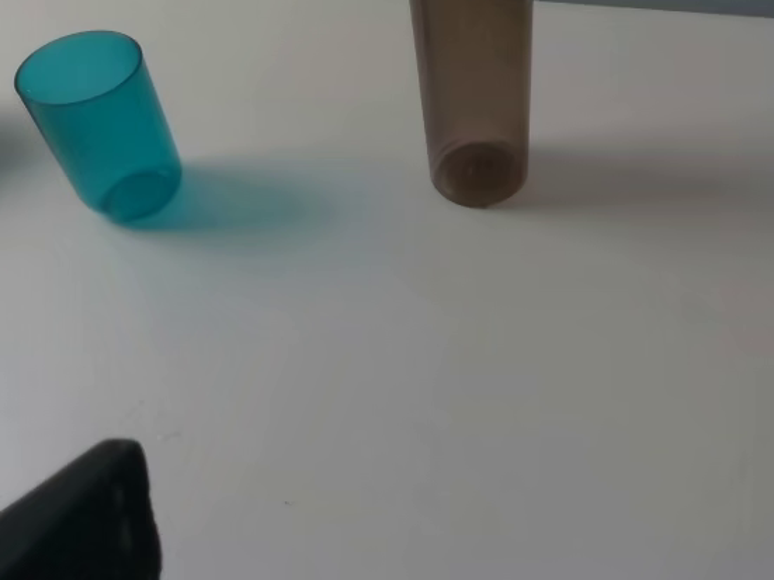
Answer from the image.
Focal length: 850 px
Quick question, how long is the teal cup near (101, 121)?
11.2 centimetres
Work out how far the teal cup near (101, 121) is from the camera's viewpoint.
46.2 centimetres
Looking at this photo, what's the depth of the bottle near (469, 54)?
42.9 centimetres
